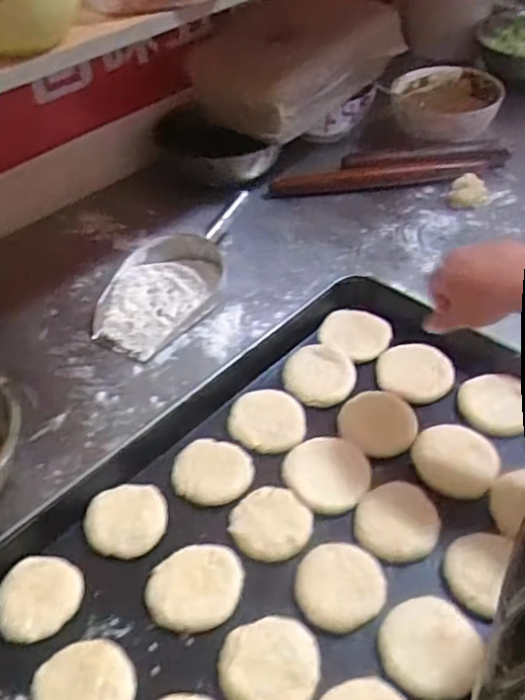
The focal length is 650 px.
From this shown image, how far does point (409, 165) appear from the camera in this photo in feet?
3.568

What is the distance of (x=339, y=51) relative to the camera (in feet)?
3.284

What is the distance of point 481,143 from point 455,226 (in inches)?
8.56

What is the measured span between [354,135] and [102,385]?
69.3 centimetres

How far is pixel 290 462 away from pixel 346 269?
351mm

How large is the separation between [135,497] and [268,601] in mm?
174

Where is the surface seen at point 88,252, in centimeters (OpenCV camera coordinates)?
(-27.1, -15.2, 101.9)

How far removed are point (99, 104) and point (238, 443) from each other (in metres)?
0.665

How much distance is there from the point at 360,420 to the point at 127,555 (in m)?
0.283

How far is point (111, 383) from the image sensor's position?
0.801m

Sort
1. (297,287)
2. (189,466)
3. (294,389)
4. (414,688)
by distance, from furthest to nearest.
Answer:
(297,287), (294,389), (189,466), (414,688)

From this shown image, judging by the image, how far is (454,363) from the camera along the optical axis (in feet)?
2.531

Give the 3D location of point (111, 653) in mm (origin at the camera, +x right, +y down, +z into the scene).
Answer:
(-131, 263, 564)

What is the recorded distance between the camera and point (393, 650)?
0.546 metres

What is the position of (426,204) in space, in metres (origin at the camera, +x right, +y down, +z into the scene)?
(0.257, -0.229, 1.034)

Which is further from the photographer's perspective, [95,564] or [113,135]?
[113,135]

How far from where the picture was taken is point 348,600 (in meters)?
0.575

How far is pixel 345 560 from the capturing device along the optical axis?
602 mm

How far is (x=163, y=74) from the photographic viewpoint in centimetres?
109.0

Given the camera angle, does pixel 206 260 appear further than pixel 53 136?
No

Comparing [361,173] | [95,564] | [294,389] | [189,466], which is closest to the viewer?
[95,564]

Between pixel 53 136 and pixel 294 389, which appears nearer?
pixel 294 389

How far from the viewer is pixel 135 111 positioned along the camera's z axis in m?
1.127
